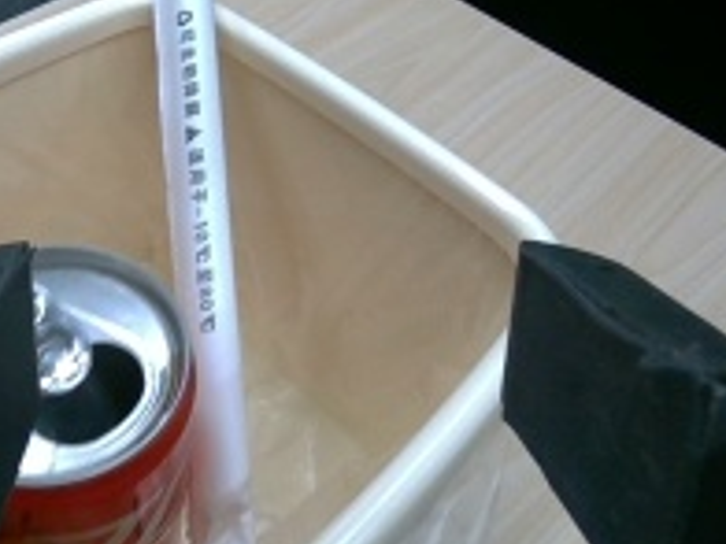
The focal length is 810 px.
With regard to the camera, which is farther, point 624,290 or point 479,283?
point 479,283

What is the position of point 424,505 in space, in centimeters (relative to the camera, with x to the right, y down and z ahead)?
(1.1, 4.5, 16.1)

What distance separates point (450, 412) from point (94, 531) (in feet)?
0.24

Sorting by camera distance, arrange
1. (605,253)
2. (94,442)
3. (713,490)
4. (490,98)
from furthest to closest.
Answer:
(490,98)
(605,253)
(94,442)
(713,490)

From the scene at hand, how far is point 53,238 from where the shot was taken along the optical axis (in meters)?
0.26

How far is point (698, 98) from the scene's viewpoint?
907 mm

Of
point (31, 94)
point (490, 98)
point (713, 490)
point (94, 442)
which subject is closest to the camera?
point (713, 490)

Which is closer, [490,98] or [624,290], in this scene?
[624,290]

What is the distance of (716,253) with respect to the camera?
17.24 inches

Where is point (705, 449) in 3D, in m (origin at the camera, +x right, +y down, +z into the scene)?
(0.028, 0.015, 0.074)

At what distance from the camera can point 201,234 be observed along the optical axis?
20.3 centimetres

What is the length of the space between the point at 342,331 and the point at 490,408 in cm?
11.2

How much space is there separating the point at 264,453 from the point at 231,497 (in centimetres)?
11.3

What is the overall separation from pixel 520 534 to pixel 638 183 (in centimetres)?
21.7

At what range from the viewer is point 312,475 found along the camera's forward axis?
11.92 inches

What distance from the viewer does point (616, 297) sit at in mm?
91

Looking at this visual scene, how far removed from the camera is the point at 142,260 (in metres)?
0.29

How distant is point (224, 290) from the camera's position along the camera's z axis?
7.91 inches

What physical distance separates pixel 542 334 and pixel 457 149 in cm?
35.3

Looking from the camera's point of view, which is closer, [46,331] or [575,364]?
[575,364]

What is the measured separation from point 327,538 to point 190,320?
0.07 metres

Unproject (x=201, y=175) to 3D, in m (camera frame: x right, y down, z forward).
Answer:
(-0.042, -0.025, 0.206)

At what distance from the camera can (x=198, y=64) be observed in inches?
8.44
